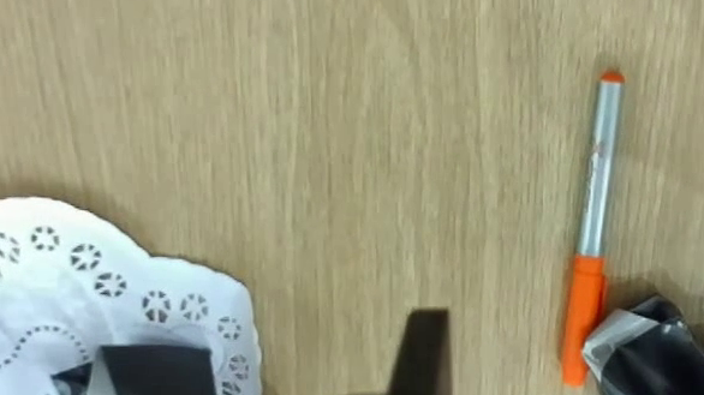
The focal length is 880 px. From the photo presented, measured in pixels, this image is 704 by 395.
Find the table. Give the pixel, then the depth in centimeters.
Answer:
[416,70], 34.0 centimeters

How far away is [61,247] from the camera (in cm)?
38.3

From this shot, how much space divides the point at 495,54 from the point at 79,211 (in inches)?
6.93

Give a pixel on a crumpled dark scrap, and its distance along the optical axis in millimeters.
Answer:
[663,390], 351 millimeters

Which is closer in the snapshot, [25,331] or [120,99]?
[120,99]

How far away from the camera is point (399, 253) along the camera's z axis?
36.6cm

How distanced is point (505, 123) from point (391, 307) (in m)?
0.09

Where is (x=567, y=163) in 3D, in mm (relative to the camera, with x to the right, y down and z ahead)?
(86, -14, 346)

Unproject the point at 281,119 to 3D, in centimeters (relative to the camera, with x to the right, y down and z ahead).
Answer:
(-2.6, -3.0, 35.5)

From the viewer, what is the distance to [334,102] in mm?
349

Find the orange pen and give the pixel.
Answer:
(595, 228)

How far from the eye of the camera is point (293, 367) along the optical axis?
39.1 cm

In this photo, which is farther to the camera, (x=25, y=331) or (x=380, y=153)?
(x=25, y=331)

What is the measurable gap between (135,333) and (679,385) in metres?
0.23

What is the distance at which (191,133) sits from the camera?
0.36 meters

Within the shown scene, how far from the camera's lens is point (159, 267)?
0.38m

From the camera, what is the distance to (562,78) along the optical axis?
0.34 m

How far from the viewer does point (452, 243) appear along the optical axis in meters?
0.36

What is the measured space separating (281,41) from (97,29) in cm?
6.7
